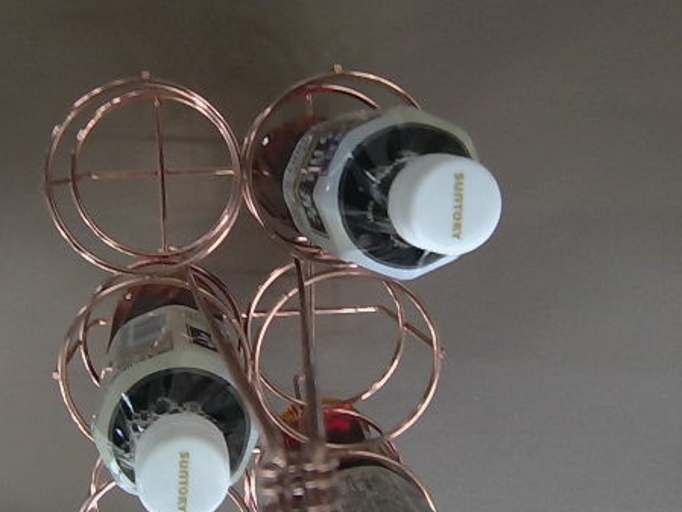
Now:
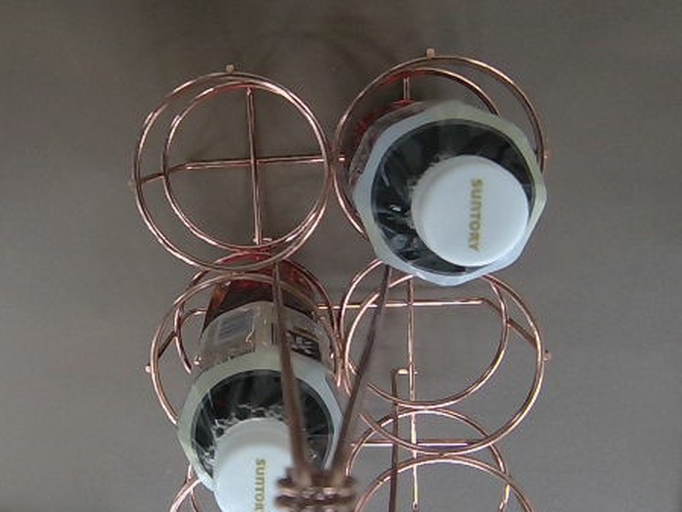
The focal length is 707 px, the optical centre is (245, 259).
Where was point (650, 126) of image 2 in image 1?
[656, 166]
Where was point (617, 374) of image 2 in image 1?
[629, 396]
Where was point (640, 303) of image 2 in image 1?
[649, 329]
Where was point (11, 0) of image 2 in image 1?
[66, 53]
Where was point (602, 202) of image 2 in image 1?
[612, 236]
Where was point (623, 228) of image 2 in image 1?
[633, 260]
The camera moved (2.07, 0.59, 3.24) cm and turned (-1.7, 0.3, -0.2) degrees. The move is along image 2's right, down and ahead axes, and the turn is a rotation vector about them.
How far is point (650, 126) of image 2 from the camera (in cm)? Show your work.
In image 1: (656, 166)
Lens distortion: small
Without the rotation = (656, 166) rotated by (1.7, -0.3, 0.2) degrees = (653, 146)
Disparity in y = 146 − 126 = 20 px
Pixels from centre = 146 − 259 = -113 px
Depth = (focal length × move down − pixels from centre × move ahead) / disparity = (707 × 0.59 − (-113) × 3.24) / 20 = (417.13 − (-366.12)) / 20 = 783.25 / 20 = 39.2 cm
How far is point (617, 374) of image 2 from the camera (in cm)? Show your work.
In image 1: (629, 396)
Lens distortion: small
Without the rotation = (629, 396) rotated by (1.7, -0.3, 0.2) degrees = (622, 375)
Disparity in x = 622 − 617 = 5 px, too small to triangulate
Depth ≈ 43.1 cm
